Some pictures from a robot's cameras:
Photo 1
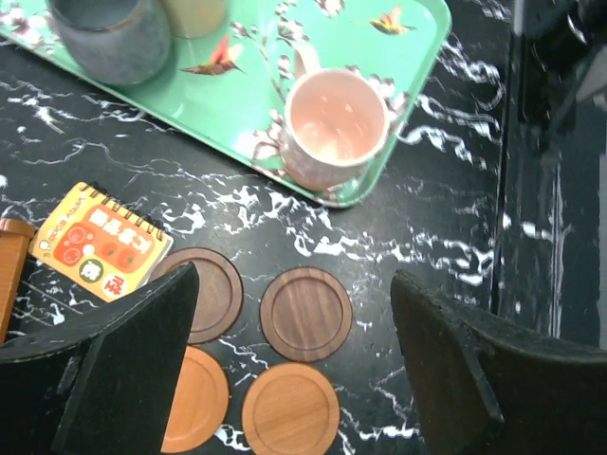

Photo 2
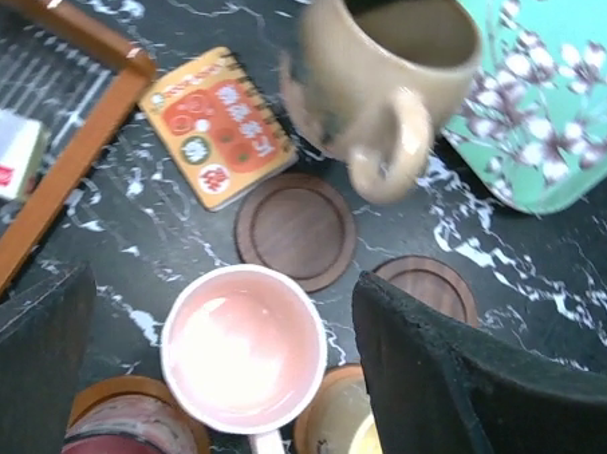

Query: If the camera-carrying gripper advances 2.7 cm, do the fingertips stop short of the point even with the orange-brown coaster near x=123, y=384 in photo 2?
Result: yes
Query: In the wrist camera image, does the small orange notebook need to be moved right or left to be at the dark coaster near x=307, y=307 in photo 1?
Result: right
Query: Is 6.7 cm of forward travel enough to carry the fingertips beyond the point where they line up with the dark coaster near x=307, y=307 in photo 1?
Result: no
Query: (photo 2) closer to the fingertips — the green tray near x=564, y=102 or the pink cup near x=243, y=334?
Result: pink cup
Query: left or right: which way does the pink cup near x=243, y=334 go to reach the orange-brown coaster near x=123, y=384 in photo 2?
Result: left
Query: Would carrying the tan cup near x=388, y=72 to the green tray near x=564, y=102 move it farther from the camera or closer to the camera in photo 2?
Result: farther
